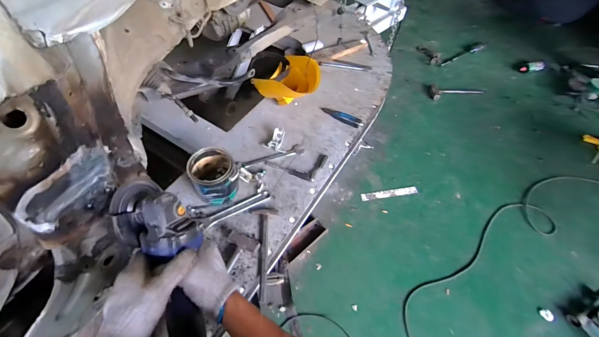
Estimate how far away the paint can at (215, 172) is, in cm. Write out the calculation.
Edges: (212, 147), (212, 204)
Physical span ≈ 21.2 cm
Apparent span = 204 − 147 = 57 px
Focal length ≈ 280 px
Distance = focal length × physical span ÷ apparent span = 280 × 21.2 ÷ 57 = 104.1 cm
